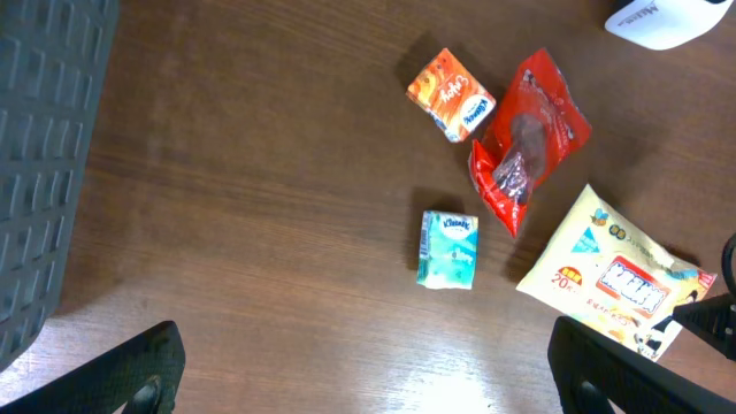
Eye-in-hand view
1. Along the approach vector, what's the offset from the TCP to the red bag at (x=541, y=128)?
292 mm
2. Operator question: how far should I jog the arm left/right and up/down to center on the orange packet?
Right: 72 mm, then up: 16 mm
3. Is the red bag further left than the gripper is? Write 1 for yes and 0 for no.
0
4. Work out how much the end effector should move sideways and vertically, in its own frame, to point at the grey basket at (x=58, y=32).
Left: 198 mm, then up: 69 mm
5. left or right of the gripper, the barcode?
Right
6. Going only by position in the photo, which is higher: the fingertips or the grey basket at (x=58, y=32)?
The grey basket at (x=58, y=32)
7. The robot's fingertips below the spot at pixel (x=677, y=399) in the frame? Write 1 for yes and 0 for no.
0
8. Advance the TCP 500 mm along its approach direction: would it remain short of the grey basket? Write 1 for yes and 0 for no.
0
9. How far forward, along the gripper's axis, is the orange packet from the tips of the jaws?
293 mm
